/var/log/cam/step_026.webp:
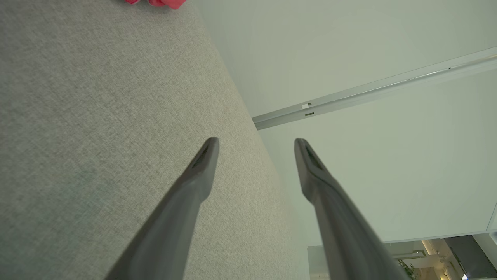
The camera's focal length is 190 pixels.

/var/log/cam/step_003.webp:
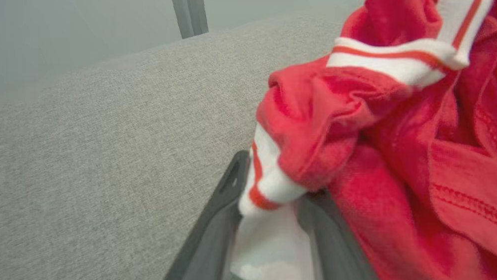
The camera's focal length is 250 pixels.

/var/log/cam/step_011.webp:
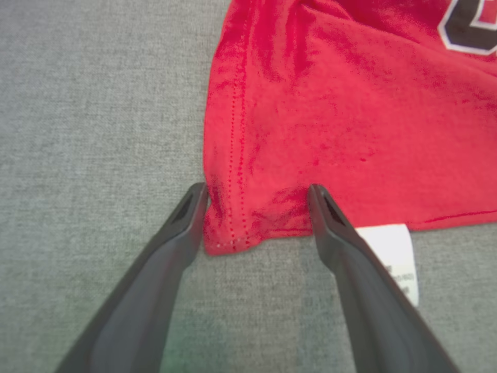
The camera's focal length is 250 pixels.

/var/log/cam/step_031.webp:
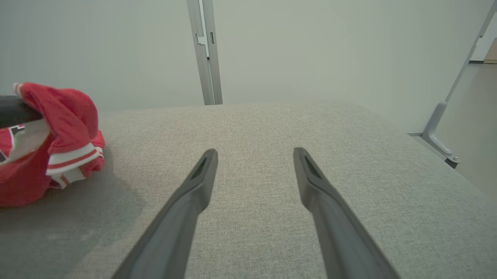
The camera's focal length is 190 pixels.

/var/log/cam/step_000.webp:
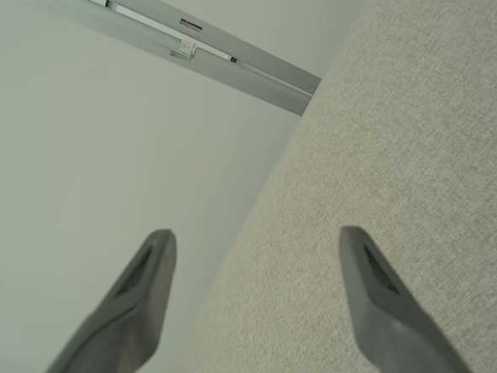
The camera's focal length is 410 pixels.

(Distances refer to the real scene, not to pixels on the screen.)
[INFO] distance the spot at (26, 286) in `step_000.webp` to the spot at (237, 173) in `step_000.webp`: 54.2 cm.
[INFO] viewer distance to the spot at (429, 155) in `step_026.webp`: 75.6 cm.
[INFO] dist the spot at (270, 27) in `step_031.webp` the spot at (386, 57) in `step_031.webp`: 45.3 cm.
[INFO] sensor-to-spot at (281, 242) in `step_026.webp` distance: 44.4 cm.
